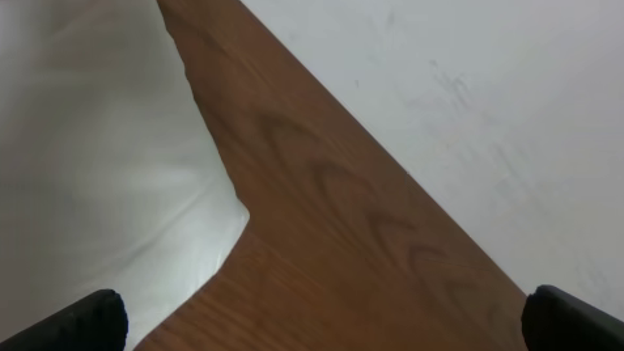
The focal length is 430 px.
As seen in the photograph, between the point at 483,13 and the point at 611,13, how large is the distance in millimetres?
103

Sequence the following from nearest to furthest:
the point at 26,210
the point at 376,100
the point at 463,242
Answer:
the point at 26,210 → the point at 376,100 → the point at 463,242

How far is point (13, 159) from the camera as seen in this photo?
0.620 ft

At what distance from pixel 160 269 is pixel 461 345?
560 millimetres

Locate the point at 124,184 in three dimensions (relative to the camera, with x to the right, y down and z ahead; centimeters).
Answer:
(-9.5, 0.4, 22.0)

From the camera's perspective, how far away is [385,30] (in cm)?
43.5

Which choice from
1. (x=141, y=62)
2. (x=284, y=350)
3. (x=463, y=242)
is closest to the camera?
(x=141, y=62)

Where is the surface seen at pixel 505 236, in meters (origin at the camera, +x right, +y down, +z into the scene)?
(0.314, 0.098, 0.681)

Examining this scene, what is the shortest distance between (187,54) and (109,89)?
0.698ft

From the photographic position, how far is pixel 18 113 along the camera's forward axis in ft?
0.628

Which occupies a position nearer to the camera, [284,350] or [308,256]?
[284,350]

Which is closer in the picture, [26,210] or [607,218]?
[26,210]

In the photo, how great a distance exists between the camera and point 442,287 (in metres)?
0.640

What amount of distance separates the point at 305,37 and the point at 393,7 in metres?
0.112

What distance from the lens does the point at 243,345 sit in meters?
0.404

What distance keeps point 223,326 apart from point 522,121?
1.260 ft

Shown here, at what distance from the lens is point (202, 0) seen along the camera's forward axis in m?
0.434

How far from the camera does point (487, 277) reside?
0.740 metres

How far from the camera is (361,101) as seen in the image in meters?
0.534

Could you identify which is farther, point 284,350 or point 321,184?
point 321,184

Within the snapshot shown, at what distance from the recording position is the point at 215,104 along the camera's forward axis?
425 millimetres

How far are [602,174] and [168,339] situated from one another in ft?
1.658

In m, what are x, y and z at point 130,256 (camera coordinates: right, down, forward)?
(-0.093, 0.041, 0.222)
